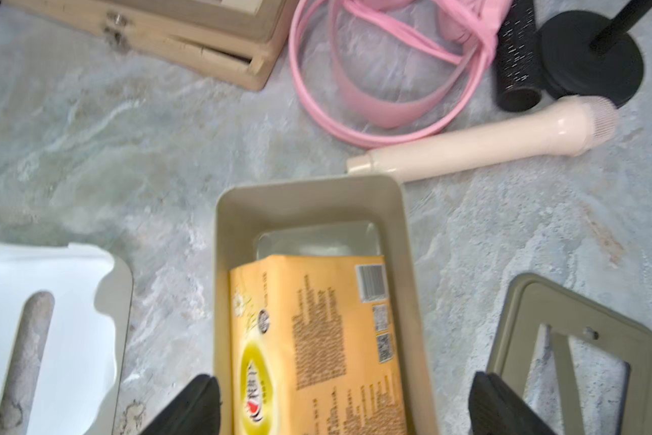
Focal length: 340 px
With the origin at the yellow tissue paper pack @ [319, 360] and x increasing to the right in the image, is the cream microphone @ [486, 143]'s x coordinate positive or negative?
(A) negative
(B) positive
(B) positive
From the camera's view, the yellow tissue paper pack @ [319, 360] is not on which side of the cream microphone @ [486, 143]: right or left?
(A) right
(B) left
(A) right
